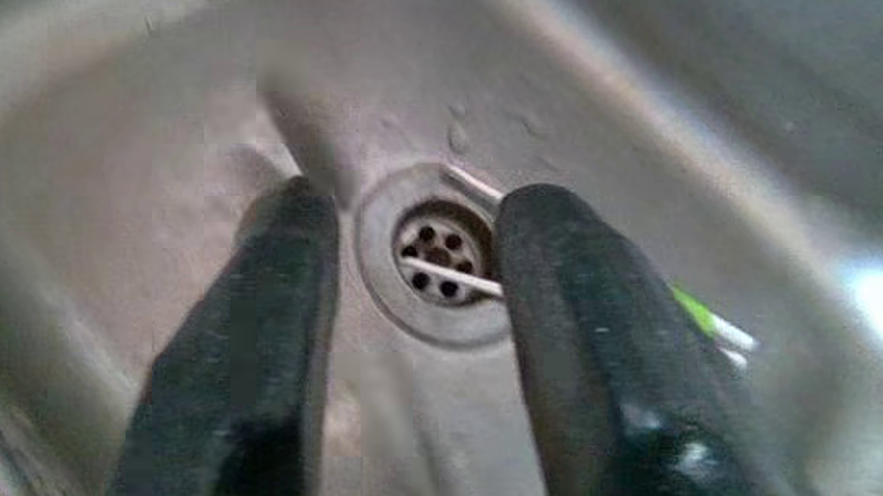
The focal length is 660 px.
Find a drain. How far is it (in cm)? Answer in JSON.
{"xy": [417, 217], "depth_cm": 27.9}
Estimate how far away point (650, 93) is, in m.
0.32
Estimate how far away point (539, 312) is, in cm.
7.4
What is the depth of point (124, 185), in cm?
25.7
